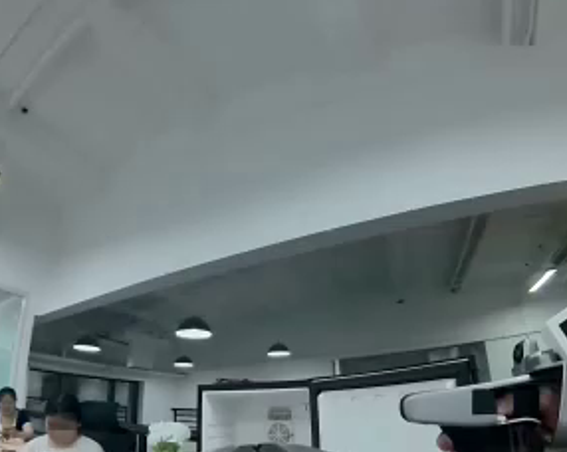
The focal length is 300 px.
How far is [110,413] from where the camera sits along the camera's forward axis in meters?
1.294

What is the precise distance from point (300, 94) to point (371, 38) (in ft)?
2.522

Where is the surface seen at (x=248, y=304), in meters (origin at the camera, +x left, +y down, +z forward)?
(0.568, 1.276, 4.767)

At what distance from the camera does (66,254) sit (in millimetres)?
3164

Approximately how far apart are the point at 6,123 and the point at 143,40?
1746mm

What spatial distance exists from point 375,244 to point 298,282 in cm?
130.6

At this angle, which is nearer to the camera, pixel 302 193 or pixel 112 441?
pixel 112 441

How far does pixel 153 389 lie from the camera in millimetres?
4115

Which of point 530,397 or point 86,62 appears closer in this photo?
point 530,397

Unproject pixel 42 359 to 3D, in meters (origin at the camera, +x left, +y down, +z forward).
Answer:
(4.181, 2.113, 3.873)

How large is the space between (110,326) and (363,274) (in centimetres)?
445.4

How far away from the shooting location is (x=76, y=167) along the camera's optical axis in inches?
125.45

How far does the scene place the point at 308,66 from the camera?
271.1 cm

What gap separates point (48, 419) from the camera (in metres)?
1.000

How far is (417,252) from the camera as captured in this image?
3956 millimetres

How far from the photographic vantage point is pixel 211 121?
2956mm

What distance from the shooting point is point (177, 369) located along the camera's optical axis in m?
4.182

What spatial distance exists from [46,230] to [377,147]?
395.0 cm

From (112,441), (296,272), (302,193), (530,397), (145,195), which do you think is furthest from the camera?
(296,272)

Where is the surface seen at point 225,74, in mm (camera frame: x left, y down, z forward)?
(509, -1413, 2710)

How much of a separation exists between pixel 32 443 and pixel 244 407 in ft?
3.809

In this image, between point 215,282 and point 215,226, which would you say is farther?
point 215,282

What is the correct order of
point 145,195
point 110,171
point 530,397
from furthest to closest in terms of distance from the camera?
point 110,171
point 145,195
point 530,397
